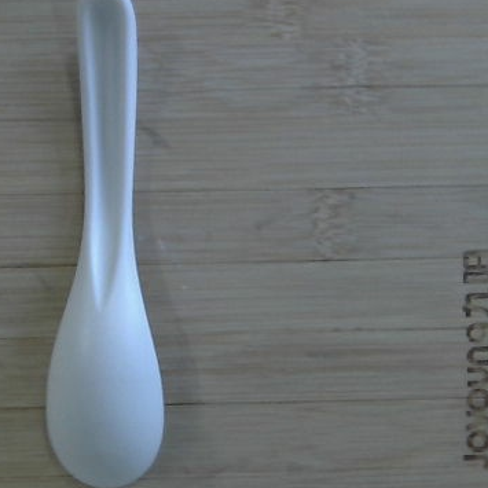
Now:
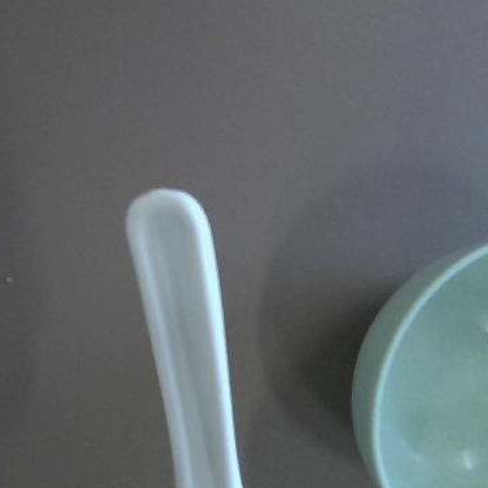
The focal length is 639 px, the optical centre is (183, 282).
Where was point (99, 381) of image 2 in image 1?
out of view
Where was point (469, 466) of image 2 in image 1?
out of view
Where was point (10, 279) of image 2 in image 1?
out of view
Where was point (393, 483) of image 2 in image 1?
out of view
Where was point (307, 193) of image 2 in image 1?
out of view
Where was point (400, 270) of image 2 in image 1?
out of view
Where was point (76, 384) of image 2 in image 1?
out of view
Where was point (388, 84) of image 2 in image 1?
out of view
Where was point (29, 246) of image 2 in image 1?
out of view
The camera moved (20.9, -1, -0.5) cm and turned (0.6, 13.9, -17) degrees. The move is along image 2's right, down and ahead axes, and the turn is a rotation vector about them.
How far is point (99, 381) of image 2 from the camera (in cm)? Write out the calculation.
Same point in image 1: out of view, so can't triangulate
Estimated depth ≈ 26.0 cm
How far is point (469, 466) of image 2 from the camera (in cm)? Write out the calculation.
Same point in image 1: out of view, so can't triangulate
Estimated depth ≈ 28.3 cm
